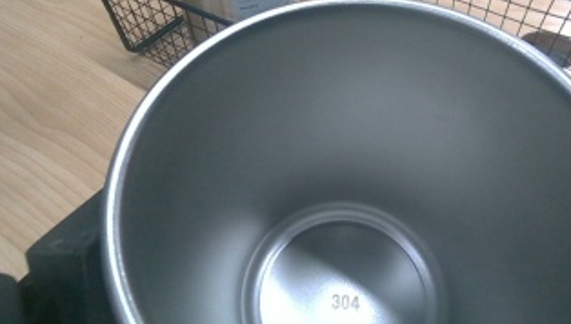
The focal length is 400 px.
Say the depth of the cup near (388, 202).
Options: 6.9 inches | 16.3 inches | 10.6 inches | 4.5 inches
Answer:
4.5 inches
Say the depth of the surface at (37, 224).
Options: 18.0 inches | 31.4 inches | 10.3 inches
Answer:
10.3 inches
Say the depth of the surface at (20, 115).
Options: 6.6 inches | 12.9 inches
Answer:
12.9 inches
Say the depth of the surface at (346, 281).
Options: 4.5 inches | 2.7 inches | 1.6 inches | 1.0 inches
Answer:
4.5 inches
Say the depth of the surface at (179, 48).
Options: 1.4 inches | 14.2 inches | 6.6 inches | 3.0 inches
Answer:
14.2 inches
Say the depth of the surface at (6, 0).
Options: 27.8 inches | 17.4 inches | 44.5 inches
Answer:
17.4 inches
